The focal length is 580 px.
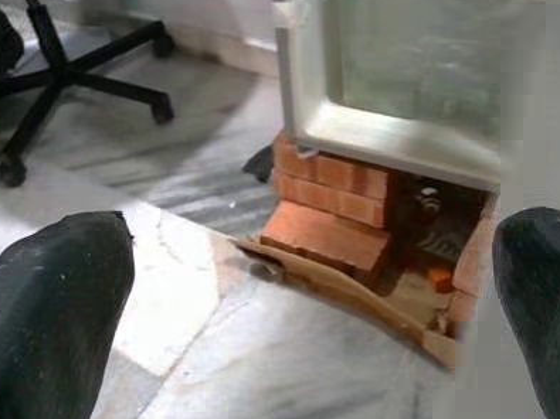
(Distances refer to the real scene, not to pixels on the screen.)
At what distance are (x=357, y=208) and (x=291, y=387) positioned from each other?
31.3 centimetres

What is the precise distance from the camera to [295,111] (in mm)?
891

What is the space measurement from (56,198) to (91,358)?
1246 millimetres

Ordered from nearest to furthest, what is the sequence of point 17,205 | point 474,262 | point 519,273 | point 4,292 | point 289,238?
point 4,292, point 519,273, point 474,262, point 289,238, point 17,205

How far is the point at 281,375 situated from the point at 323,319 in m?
0.12

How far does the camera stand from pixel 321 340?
36.28 inches

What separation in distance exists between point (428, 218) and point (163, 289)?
1.623 feet

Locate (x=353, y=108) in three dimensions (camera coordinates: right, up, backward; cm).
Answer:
(12.1, 16.6, -94.2)

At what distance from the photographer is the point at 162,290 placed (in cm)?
101.7

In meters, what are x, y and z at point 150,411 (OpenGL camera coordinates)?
(-0.196, -0.308, -0.874)

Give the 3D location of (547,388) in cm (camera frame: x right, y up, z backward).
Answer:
(3.9, -2.6, -8.3)

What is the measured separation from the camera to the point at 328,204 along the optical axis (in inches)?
39.73

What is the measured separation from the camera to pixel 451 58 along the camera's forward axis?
0.83 meters

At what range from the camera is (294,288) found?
987mm

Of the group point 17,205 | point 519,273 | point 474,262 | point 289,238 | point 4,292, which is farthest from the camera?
point 17,205

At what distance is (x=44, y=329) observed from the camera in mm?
66

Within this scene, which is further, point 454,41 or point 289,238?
point 289,238

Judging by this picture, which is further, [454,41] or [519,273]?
[454,41]

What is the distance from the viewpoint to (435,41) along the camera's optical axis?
819 millimetres

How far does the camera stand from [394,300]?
3.139 ft

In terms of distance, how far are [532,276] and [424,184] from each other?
0.99 meters

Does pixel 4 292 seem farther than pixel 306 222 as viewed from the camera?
No

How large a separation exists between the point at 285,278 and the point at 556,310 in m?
0.93
